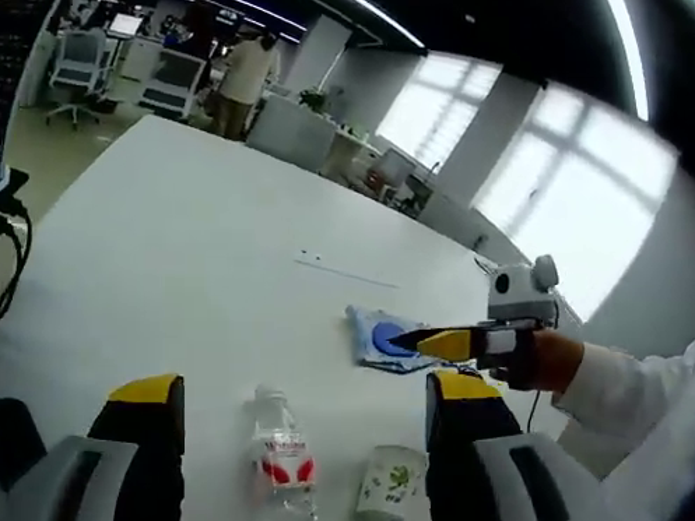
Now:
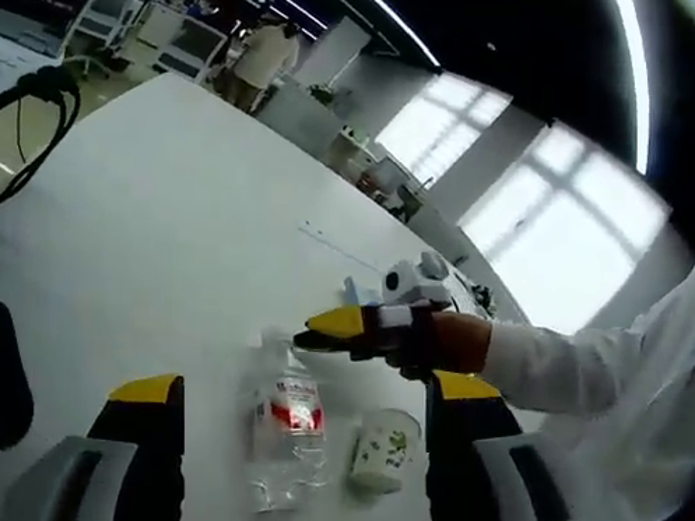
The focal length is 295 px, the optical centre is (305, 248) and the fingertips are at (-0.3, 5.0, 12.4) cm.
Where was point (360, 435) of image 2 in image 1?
[363, 470]
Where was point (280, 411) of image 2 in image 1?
[270, 468]
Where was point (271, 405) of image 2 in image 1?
[263, 463]
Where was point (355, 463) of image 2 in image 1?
[360, 497]
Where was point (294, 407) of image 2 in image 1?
[283, 464]
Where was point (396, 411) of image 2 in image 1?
[396, 447]
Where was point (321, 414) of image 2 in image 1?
[312, 465]
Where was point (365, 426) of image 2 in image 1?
[368, 462]
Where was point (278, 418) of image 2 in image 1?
[270, 475]
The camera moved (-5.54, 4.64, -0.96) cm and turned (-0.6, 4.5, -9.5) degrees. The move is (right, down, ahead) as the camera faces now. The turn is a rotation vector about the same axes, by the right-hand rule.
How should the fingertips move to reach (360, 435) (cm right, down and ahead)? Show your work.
In image 1: (363, 470)
Lens distortion: large, but it has little effect on this depth
With the camera's turn undone = (363, 470) rotated by (0.6, -4.5, 9.5) degrees = (303, 468)
Parallax in x = 303 − 360 = -57 px
Pixels from centre = 303 − 305 = -2 px
Depth = (focal length × move right − pixels from centre × move ahead) ÷ parallax = (295 × (-5.54) − (-2) × (-0.96)) ÷ (-57) = (-1634.3 − 1.92) ÷ (-57) = -1636.22 ÷ (-57) = 28.7 cm
Right of the camera ≈ 6.3 cm
Down from the camera ≈ 21.6 cm
From the fingertips = (right, down, depth) − fingertips = (6.3, 21.6, 28.7) − (-0.3, 5.0, 12.4) = (6.6, 16.6, 16.3) cm
Between the fingers? no
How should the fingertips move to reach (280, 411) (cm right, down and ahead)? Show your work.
In image 1: (270, 468)
Lens distortion: too large to triangulate
Depth by eye ≈ 20.1 cm
Right of the camera ≈ -1.9 cm
Down from the camera ≈ 12.5 cm
From the fingertips = (right, down, depth) − fingertips = (-1.9, 12.5, 20.1) − (-0.3, 5.0, 12.4) = (-1.6, 7.5, 7.7) cm
Between the fingers? no
